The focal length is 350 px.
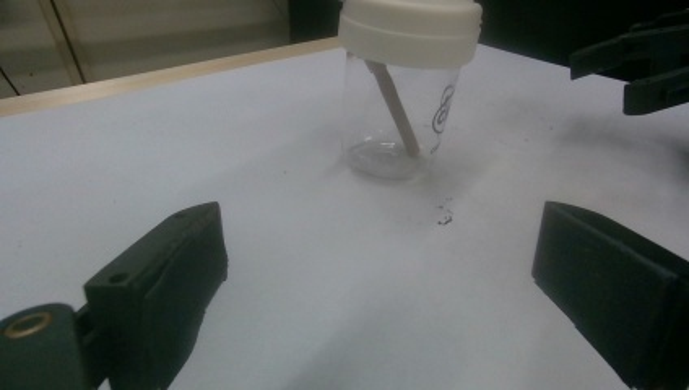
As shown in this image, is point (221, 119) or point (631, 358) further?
point (221, 119)

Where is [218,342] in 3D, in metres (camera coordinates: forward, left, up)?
(0.151, 0.054, -0.063)

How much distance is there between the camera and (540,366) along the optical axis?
0.154 meters

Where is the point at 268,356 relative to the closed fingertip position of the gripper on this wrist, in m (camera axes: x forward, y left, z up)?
(0.034, 0.042, -0.060)

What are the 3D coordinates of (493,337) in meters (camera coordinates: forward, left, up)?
(0.163, -0.069, -0.066)

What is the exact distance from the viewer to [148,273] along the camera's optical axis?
0.061m

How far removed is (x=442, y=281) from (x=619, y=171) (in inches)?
8.44

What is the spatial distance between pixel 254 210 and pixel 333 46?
404 mm

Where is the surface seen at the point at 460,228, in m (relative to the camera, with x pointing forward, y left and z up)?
(0.220, -0.072, -0.021)

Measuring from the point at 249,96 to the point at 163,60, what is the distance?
130.4cm

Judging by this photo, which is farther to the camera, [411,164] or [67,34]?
[67,34]

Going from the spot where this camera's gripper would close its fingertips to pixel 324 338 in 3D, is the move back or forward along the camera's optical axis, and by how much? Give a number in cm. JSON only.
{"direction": "forward", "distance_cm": 4.3}

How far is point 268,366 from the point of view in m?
0.145

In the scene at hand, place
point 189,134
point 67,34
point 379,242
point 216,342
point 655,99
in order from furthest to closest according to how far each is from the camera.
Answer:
point 67,34
point 189,134
point 655,99
point 379,242
point 216,342

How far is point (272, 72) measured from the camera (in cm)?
40.2

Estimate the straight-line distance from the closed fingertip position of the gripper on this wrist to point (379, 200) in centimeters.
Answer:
12.2

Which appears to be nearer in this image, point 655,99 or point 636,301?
point 636,301

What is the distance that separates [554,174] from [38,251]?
1.120ft

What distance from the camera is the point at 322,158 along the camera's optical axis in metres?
0.269

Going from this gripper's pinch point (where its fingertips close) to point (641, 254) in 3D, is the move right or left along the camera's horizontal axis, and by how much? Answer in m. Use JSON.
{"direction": "right", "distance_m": 0.047}

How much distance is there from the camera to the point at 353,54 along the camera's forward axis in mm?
198

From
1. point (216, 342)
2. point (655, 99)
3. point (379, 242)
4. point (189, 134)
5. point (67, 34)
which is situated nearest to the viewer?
point (216, 342)

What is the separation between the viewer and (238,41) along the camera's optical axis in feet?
5.274

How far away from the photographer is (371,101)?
211 millimetres

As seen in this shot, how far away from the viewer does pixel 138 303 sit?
0.191 ft

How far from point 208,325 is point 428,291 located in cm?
10.7

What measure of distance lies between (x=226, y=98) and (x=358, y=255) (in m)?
0.227
